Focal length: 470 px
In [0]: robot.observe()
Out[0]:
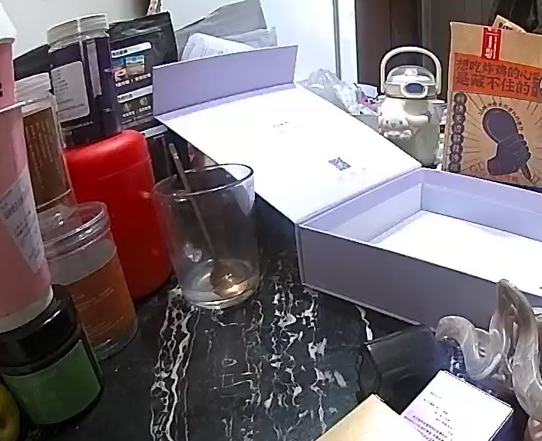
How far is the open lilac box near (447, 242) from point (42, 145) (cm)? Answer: I get 39.5 cm.
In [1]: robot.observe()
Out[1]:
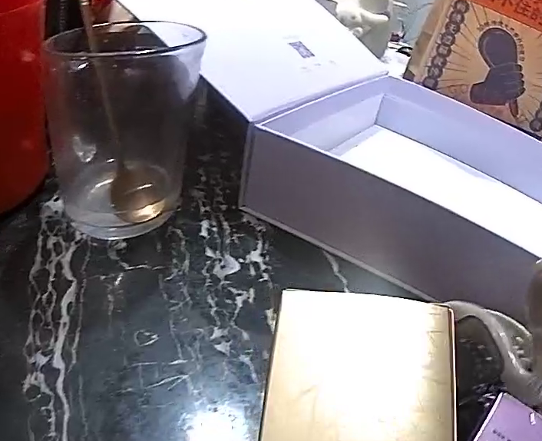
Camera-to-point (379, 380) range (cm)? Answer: Point (379, 380) sits about 9.8 cm away.
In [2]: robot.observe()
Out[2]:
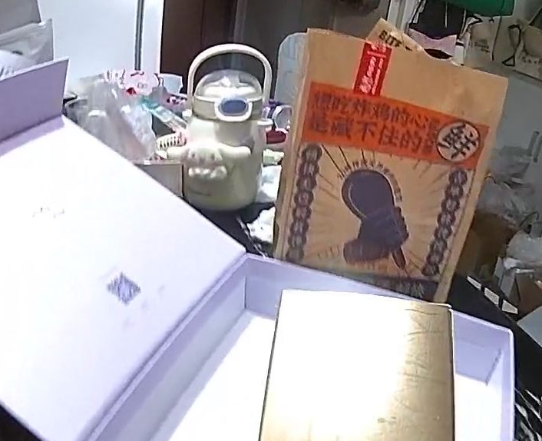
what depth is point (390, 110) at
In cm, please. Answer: 33.0 cm from the camera.
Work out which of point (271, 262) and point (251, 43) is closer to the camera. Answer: point (271, 262)
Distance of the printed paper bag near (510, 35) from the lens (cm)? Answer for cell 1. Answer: The camera is 38.3 cm from the printed paper bag near (510, 35).
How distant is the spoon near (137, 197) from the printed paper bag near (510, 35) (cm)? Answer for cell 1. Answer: Roughly 35.8 cm in a straight line.
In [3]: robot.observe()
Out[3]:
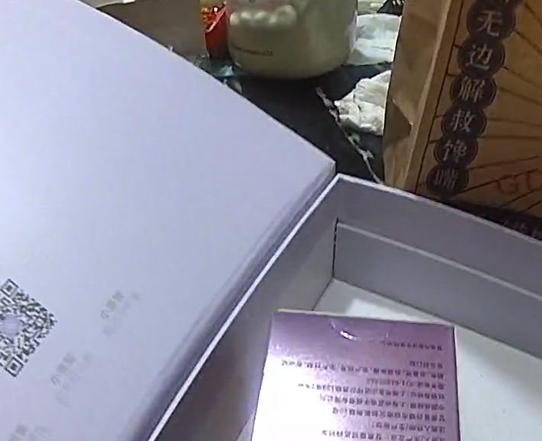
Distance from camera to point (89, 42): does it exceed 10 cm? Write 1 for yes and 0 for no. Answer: 1
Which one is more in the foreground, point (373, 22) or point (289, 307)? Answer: The closer one is point (289, 307).
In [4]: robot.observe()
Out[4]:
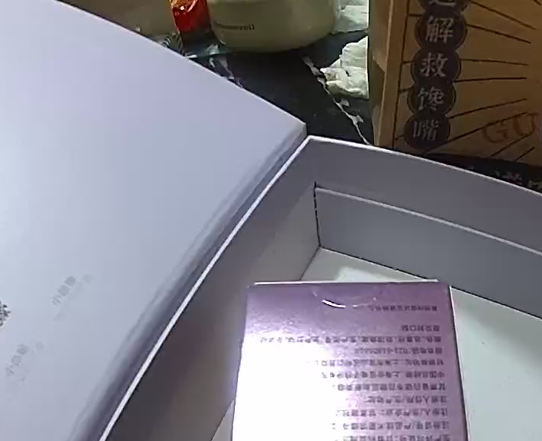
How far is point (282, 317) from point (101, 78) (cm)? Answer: I get 10.2 cm.
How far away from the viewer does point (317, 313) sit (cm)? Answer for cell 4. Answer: It's about 10.6 cm away.
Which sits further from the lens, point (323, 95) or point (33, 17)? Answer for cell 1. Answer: Point (323, 95), I'd say.
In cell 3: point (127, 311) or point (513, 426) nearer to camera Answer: Point (127, 311) is the nearer one.
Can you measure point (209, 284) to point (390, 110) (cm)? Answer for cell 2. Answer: About 18.0 cm, straight-line.
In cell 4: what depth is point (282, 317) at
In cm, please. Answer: The depth is 10.7 cm.
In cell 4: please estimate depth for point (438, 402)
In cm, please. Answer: The camera is 8.7 cm from point (438, 402).
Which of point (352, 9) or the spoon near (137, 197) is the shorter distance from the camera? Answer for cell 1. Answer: The spoon near (137, 197), by the look of it.
